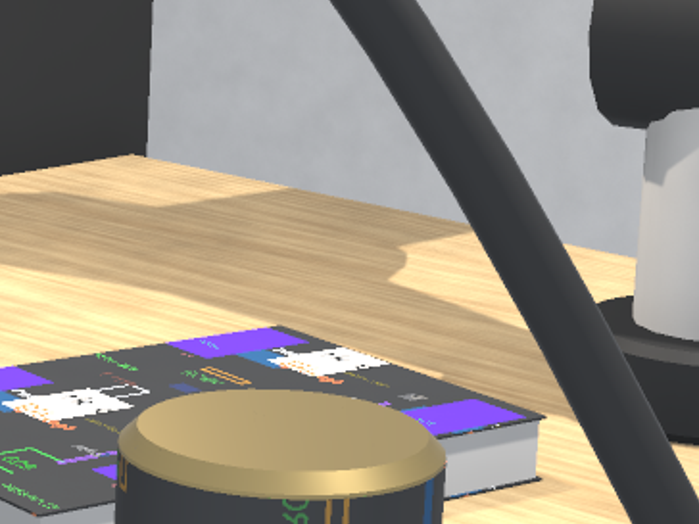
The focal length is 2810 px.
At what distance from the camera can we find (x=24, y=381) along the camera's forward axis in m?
0.986

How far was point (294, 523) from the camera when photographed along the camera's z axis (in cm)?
60.0

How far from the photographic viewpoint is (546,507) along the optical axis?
954mm

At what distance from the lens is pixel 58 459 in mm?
896

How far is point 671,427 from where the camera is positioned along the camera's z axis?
103.7 cm

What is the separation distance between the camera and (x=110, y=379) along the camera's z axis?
39.17 inches

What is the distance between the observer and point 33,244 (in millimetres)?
1308

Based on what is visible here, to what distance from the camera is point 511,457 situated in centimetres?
97.4

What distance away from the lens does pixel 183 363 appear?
1.021 meters
